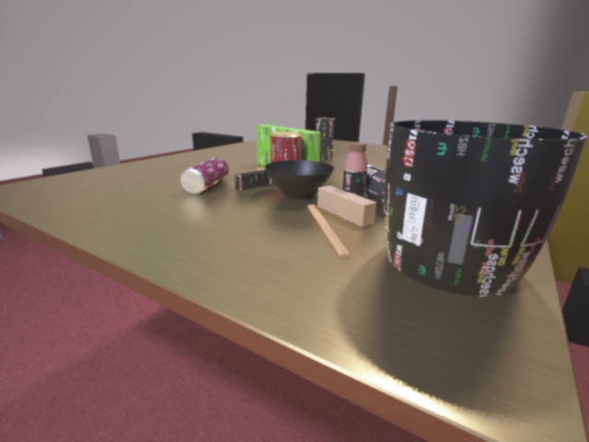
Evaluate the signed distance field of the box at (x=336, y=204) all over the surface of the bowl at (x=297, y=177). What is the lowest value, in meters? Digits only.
0.019
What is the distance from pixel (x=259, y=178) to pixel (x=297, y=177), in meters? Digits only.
0.154
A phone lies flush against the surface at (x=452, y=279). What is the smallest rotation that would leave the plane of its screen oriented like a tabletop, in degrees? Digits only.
77
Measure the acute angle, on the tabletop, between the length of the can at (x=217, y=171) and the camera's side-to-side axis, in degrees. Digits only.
77
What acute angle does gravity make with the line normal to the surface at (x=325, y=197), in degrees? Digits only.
90
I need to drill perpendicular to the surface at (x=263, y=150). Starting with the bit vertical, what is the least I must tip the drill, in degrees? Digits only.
90
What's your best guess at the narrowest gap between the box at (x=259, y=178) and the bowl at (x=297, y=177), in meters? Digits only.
0.036
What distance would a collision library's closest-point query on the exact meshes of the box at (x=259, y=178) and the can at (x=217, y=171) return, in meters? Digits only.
0.041
